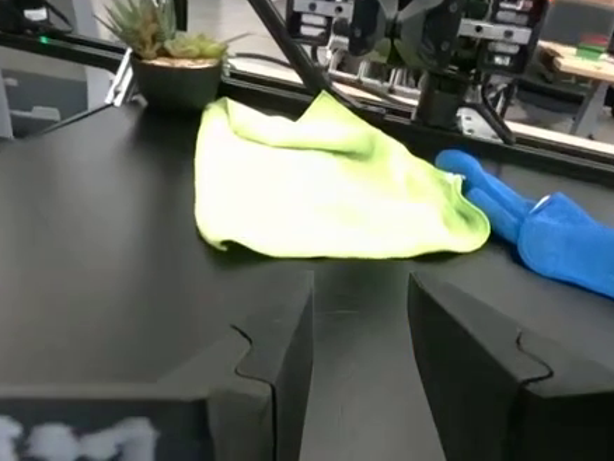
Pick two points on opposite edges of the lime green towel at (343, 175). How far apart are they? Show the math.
True size ~ 23.6 cm
Endpoints: (195, 175), (459, 175)
Apparent size = 459 - 195 = 264 px
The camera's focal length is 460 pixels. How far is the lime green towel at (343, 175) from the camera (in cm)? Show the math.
Depth = focal length * true size / apparent size = 460 * 23.6 / 264 = 41.1 cm
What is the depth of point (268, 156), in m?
0.443
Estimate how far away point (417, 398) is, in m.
0.235
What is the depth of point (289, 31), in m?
0.355
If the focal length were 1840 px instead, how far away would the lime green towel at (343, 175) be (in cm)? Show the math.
Depth = focal length * true size / apparent size = 1840 * 23.6 / 264 = 164.5 cm
